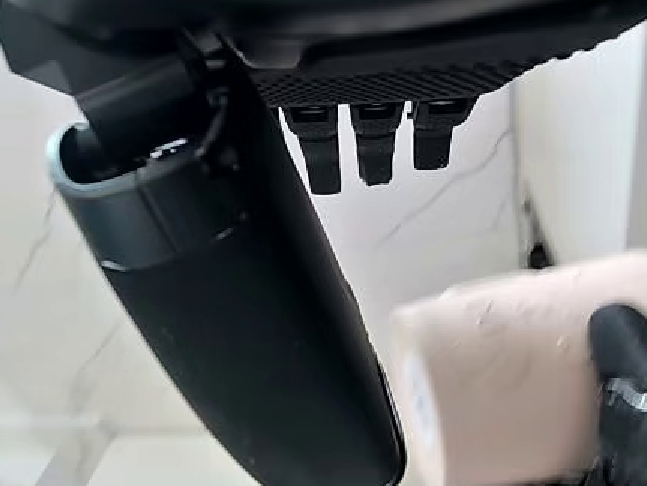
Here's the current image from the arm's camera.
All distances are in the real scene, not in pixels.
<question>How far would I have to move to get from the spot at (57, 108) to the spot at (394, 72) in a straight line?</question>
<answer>About 999 millimetres, straight-line.</answer>
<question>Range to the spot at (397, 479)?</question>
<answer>Approximately 97 millimetres.</answer>
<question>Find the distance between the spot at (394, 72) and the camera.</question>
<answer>The spot at (394, 72) sits about 61 millimetres away.</answer>
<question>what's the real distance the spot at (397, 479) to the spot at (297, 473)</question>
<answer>That's roughly 24 millimetres.</answer>
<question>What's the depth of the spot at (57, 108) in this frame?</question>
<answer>The depth is 869 millimetres.</answer>
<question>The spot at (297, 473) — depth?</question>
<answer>Approximately 86 millimetres.</answer>
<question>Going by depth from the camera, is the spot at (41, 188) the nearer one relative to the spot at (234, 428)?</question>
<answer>No</answer>
